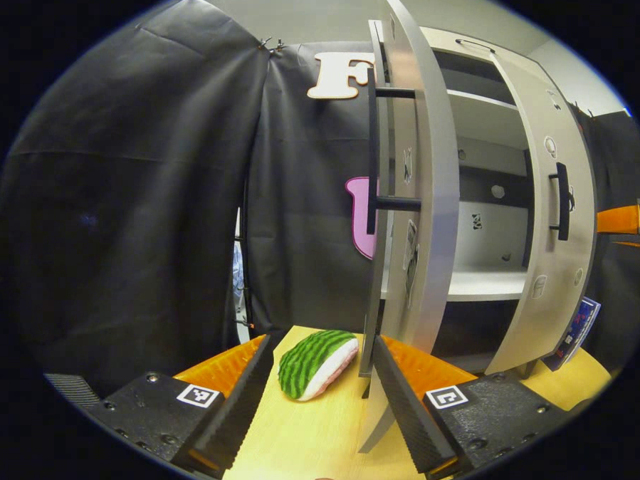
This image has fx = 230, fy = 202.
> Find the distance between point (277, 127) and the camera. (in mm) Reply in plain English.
Point (277, 127) lies at roughly 707 mm from the camera.
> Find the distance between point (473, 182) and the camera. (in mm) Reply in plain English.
Point (473, 182) lies at roughly 540 mm from the camera.
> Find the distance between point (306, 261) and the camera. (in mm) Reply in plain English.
Point (306, 261) lies at roughly 778 mm from the camera.
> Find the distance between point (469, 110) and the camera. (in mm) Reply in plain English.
Point (469, 110) lies at roughly 364 mm from the camera.
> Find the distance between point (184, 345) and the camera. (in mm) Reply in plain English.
Point (184, 345) lies at roughly 481 mm from the camera.
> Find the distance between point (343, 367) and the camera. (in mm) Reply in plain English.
Point (343, 367) lies at roughly 460 mm from the camera.
